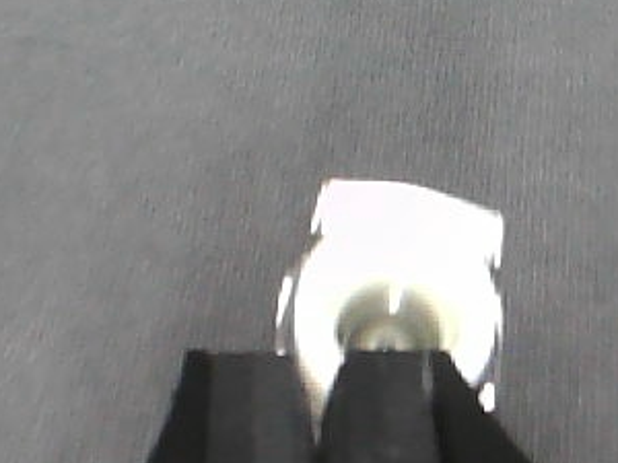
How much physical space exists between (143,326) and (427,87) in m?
0.120

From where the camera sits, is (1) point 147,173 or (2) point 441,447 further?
(1) point 147,173

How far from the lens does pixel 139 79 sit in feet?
1.115

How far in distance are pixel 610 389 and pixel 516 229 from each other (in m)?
0.054

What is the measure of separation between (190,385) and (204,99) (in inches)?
9.38

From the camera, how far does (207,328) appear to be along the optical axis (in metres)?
0.308

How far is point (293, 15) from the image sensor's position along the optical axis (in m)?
0.347

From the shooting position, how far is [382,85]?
33.6 cm

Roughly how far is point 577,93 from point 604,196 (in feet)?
0.122

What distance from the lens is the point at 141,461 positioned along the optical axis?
11.58 inches

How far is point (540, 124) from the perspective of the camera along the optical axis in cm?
32.7

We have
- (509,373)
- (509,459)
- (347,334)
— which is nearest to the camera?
(509,459)

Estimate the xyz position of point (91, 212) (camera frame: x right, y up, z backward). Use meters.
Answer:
(-0.069, 0.006, -0.323)

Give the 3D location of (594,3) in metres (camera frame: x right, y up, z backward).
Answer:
(0.098, 0.078, -0.343)

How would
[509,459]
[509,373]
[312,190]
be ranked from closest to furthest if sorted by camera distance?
[509,459] < [509,373] < [312,190]

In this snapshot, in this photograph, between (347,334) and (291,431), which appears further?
(347,334)

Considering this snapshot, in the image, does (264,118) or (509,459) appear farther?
(264,118)

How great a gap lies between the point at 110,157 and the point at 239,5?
0.071 metres

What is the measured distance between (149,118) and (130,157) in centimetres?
1.5

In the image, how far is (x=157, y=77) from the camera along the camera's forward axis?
340mm

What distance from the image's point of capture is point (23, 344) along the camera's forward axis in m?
0.308

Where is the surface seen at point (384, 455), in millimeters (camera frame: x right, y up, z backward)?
(7, -21, -97)

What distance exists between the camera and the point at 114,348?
0.307 metres
